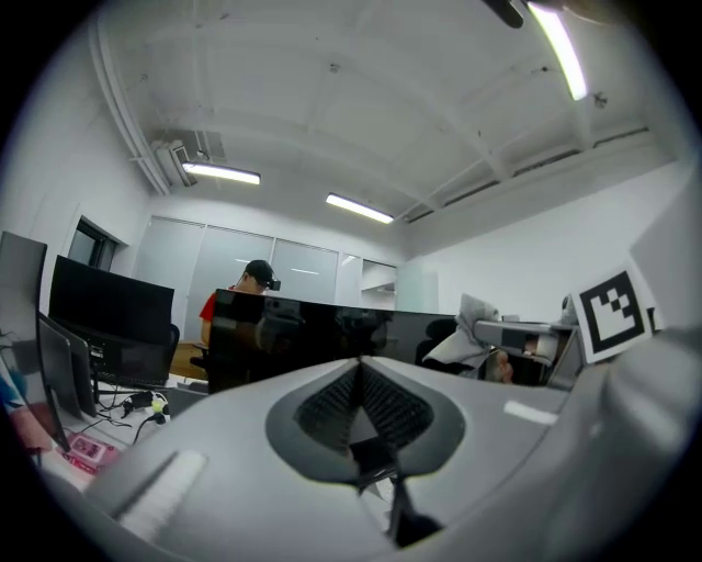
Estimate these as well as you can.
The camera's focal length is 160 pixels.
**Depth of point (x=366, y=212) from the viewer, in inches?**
Approximately 101.7 inches

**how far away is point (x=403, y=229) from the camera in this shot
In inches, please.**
Approximately 157.6 inches

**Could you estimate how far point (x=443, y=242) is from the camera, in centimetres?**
Approximately 304.2 centimetres

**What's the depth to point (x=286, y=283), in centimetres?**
Approximately 258.1 centimetres

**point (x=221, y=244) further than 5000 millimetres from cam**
No

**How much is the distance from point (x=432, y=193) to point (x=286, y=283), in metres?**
Approximately 2.684 metres

